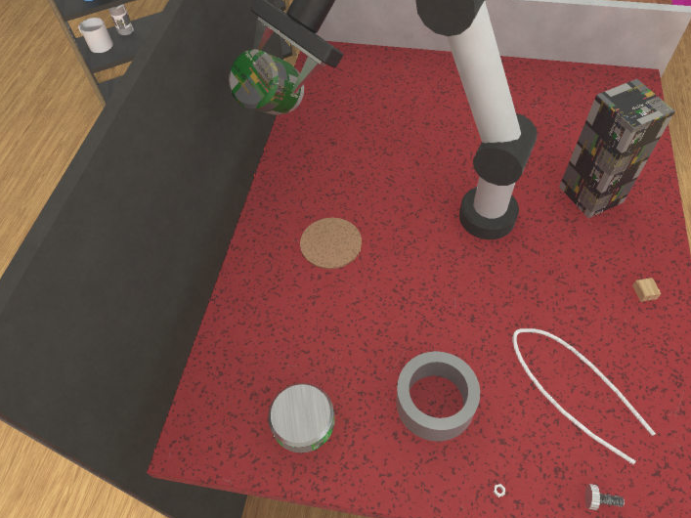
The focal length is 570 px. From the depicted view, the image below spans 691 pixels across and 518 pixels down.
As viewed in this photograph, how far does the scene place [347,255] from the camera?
902 mm

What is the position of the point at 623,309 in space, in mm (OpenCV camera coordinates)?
(410, 74, 831)

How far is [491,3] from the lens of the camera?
1.081 m

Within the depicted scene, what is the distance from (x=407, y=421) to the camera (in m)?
0.731

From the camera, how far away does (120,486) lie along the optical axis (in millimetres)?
805

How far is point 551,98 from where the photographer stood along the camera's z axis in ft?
3.580

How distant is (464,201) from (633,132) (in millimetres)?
259

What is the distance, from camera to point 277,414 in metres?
0.730

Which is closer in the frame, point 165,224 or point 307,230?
point 165,224

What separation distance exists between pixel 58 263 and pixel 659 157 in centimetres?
95.7

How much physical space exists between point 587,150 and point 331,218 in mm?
413

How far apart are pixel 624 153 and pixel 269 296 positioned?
0.559m

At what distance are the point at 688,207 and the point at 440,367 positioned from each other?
1.617 m

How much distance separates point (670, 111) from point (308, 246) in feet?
1.826

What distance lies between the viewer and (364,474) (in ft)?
2.353

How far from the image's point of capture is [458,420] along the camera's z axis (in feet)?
2.303

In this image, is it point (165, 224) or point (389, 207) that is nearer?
point (165, 224)

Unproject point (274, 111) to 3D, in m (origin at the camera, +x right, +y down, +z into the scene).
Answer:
(-0.114, -0.234, 0.914)

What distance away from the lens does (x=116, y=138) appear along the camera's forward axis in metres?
0.681

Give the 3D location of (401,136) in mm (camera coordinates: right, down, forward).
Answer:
(103, -226, 1051)
